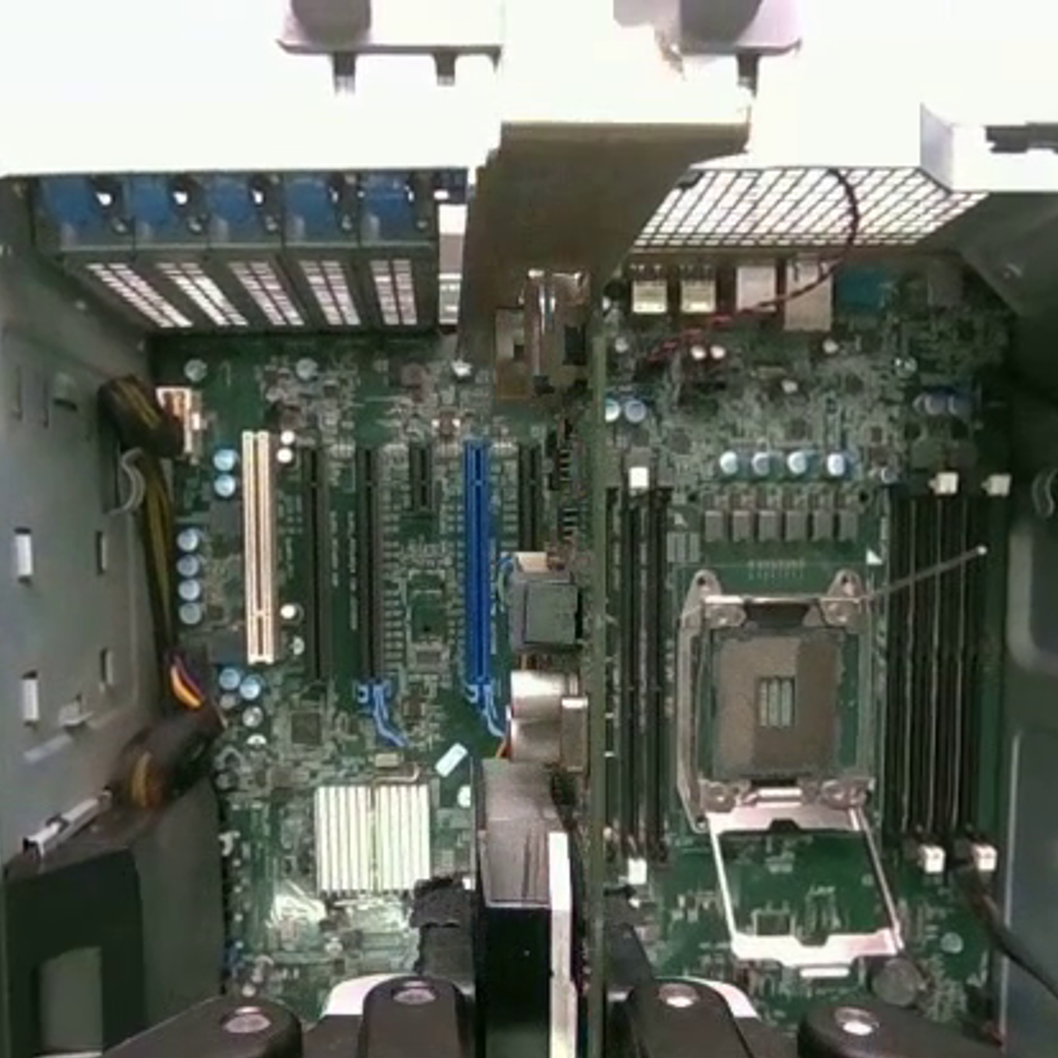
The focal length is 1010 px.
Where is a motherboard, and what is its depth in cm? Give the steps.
Position in the image: (796, 497)
Opposite edges: (194, 655), (997, 643)
Apparent size = sqrt((997 - 194)^2 + (655 - 643)^2) = 803 px
Real size: about 31.1 cm
Depth = focal length * real size / apparent size = 1010 * 31.1 / 803 = 39.1 cm
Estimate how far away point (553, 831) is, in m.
0.128
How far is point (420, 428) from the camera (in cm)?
38.2
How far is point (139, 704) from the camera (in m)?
0.358
